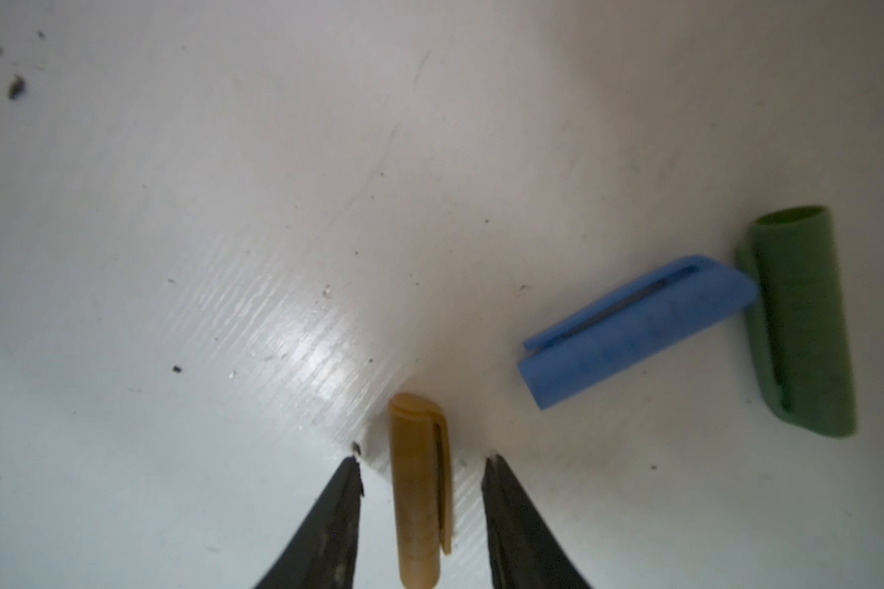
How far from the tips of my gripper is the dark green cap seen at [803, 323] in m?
0.104
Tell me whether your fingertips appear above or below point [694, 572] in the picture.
above
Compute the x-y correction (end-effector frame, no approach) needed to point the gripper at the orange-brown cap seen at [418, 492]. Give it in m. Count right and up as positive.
0.000, -0.005
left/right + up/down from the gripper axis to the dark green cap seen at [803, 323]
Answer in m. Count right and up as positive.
0.094, 0.044
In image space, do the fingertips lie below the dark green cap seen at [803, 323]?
yes
